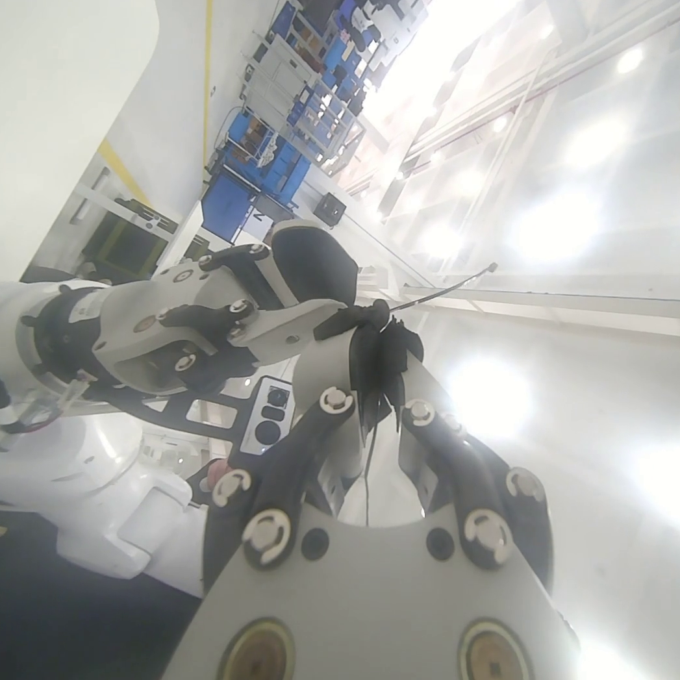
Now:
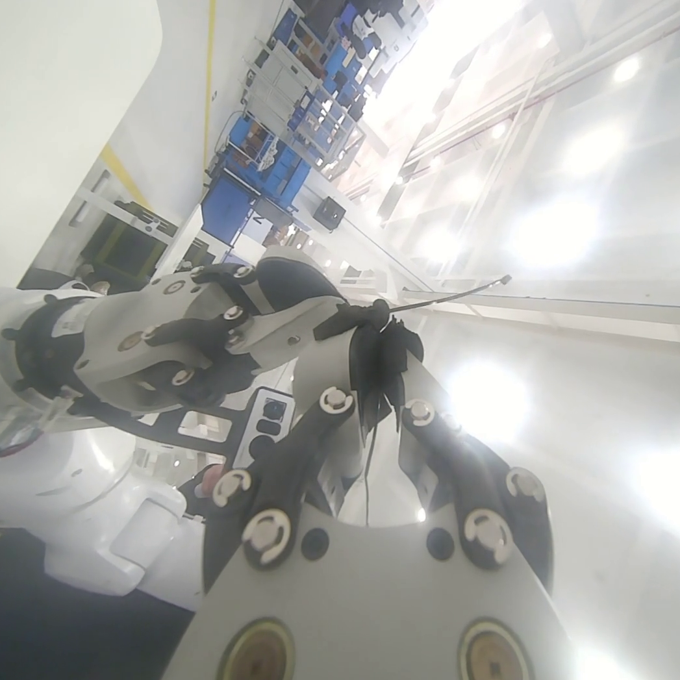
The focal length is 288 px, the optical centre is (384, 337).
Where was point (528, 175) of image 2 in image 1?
[530, 169]
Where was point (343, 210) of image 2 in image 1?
[344, 206]
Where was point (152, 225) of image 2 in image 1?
[153, 222]
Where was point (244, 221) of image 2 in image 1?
[244, 218]
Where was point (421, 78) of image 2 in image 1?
[421, 71]
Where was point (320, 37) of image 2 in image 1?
[319, 31]
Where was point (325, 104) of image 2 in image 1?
[325, 99]
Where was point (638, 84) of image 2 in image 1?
[641, 75]
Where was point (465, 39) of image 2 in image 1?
[466, 31]
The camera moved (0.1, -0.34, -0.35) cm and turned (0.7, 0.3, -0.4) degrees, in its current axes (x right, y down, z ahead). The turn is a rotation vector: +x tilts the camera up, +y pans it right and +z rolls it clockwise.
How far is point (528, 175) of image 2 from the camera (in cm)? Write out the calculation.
Same point in image 1: (530, 169)
Lens distortion: small
Without the rotation = (530, 169) rotated by (-0.7, -0.3, 0.4) degrees = (528, 175)
Parallax in x = 528 - 528 = 0 px, too small to triangulate
Estimated depth ≈ 460.2 cm
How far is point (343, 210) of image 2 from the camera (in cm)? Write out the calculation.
Same point in image 1: (344, 206)
Lens distortion: small
Without the rotation = (344, 206) rotated by (-0.7, -0.3, 0.4) degrees = (344, 210)
Parallax in x = 344 - 343 = 1 px, too small to triangulate
Estimated depth ≈ 484.7 cm
